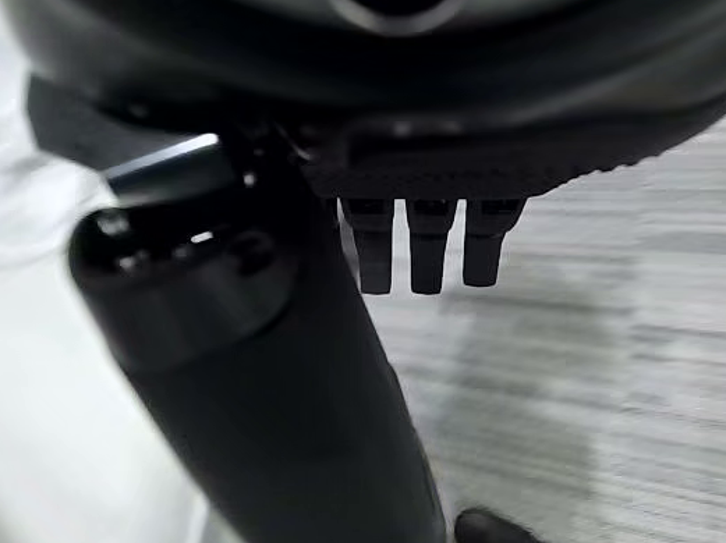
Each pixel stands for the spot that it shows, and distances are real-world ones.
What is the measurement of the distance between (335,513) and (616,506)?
24.16 inches

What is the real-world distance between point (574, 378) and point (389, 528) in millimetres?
583

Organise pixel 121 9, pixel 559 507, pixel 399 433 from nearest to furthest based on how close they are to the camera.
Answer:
pixel 121 9 < pixel 399 433 < pixel 559 507

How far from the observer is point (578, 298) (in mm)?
589

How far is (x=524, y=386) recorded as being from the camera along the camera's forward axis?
23.12 inches

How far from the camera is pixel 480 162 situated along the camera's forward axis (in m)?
0.068

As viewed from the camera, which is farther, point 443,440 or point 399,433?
point 443,440

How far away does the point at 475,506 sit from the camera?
57.7 centimetres

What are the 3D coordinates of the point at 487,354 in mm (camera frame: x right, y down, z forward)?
(188, 125, 619)

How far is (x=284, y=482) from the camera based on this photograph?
6.0 cm

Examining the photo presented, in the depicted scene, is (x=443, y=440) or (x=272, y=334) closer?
(x=272, y=334)

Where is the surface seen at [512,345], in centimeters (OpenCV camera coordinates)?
(22.2, 11.1, 60.7)

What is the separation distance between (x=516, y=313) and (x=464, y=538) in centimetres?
32.3

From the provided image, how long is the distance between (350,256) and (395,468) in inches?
3.67

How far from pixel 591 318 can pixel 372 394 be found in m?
0.608

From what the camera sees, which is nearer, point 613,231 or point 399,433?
point 399,433

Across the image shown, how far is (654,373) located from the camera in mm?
531

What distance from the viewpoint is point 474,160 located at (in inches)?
2.66

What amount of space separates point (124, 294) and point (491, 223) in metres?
0.115

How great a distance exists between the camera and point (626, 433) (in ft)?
1.723

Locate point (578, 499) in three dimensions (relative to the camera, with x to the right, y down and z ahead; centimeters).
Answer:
(28.5, 30.1, 52.7)

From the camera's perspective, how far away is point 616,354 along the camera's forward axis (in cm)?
55.3

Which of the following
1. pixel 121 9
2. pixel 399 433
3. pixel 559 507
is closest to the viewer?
pixel 121 9
